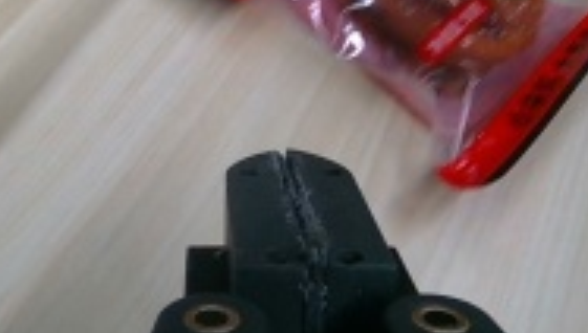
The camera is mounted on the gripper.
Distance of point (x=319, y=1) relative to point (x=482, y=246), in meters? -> I get 0.083 m.
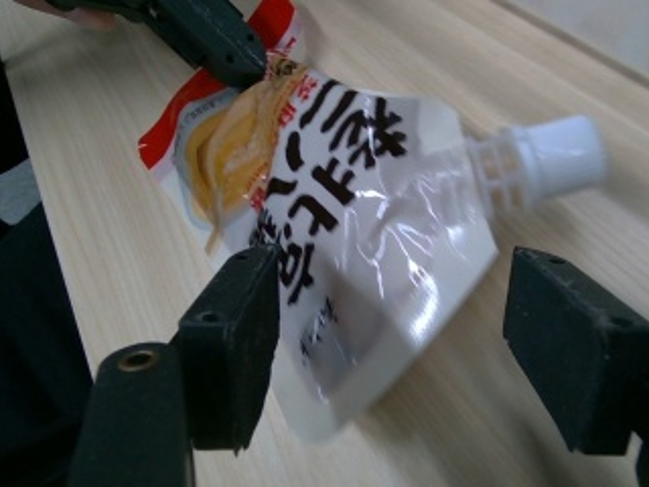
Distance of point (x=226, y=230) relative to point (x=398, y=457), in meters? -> I get 0.092 m.
